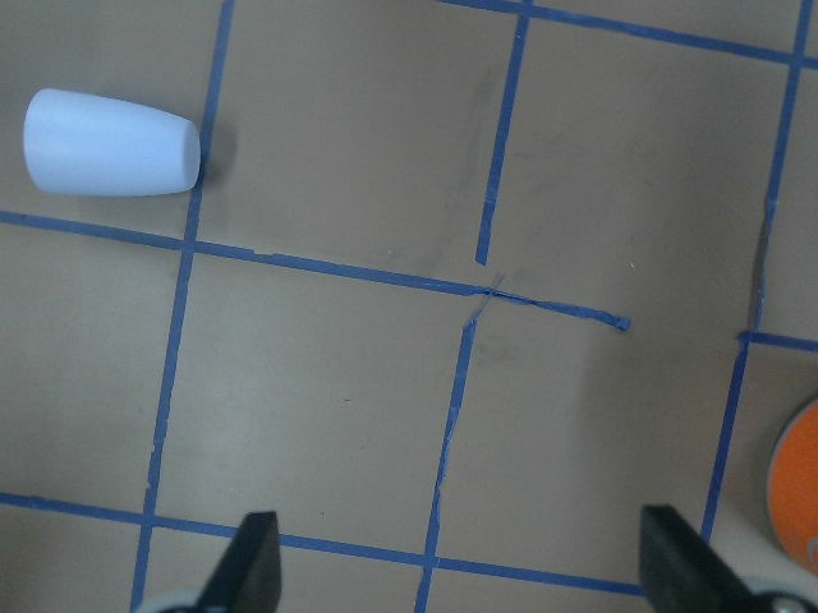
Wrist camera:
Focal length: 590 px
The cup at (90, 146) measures 7.1 cm across.
